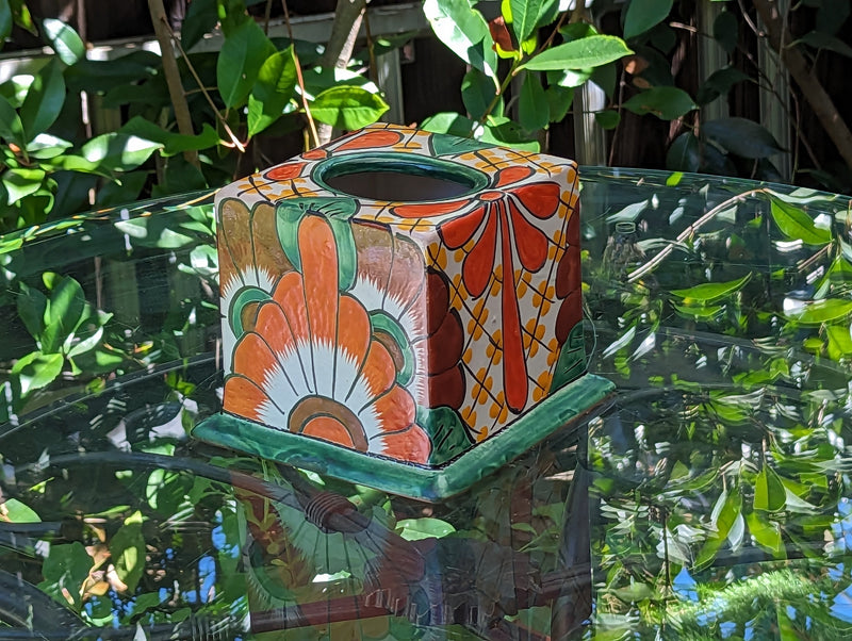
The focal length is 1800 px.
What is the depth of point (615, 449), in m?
0.917
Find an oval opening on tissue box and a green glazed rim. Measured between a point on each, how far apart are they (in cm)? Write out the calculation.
Oval opening on tissue box: pixel (399, 178), depth ≈ 98.3 cm
Green glazed rim: pixel (410, 473), depth ≈ 88.1 cm
Gap across the image ≈ 15.3 cm
Depth gap = 98.3 − 88.1 = 10.2 cm
Total distance = √(gap across the image² + depth gap²) = √(15.3² + 10.2²) = 18.4 cm
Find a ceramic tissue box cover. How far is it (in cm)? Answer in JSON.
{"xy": [403, 310], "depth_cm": 86.6}
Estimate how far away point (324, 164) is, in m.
0.957
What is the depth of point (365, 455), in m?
0.903
